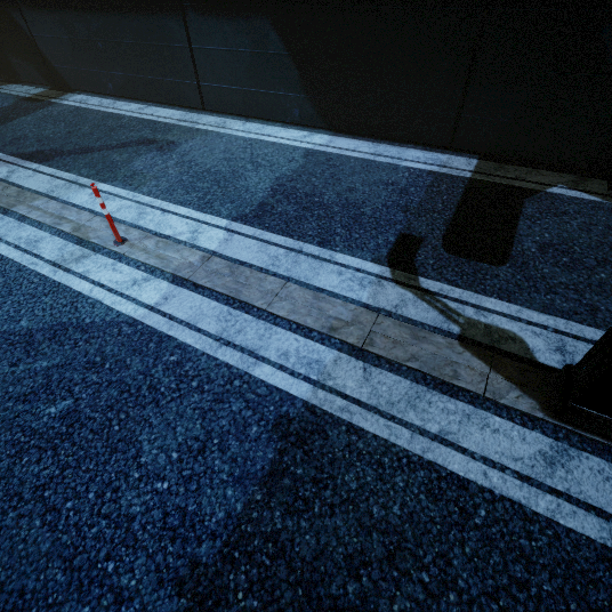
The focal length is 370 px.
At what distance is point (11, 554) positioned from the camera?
280 cm

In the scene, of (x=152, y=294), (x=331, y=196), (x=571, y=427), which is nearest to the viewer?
(x=571, y=427)

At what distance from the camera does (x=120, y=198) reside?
640cm

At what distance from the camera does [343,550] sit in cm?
282

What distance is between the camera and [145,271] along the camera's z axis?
5083mm

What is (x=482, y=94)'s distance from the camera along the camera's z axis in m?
6.29

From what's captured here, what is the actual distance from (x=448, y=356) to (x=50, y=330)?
15.3 ft

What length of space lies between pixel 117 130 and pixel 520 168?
8.73 meters

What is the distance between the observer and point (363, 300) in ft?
15.1

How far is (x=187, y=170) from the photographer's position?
276 inches

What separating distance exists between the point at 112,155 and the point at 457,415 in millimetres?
8122

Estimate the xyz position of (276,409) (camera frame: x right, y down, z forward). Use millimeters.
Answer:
(-298, 1014, 3604)

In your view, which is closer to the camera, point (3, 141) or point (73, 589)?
point (73, 589)

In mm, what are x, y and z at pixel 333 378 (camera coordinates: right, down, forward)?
(277, 748, 3825)

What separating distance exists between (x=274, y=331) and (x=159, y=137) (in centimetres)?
643

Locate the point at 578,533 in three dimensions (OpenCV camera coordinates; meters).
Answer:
(2.03, 1.71, 2.90)

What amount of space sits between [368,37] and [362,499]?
720 cm

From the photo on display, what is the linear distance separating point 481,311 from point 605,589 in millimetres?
2562

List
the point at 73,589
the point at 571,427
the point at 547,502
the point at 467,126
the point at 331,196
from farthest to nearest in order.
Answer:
the point at 467,126
the point at 331,196
the point at 571,427
the point at 547,502
the point at 73,589

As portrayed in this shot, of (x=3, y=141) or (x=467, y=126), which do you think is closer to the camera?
(x=467, y=126)

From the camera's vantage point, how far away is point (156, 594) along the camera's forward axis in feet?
8.66

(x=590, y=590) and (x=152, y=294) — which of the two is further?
(x=152, y=294)

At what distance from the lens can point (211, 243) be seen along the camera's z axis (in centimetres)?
544
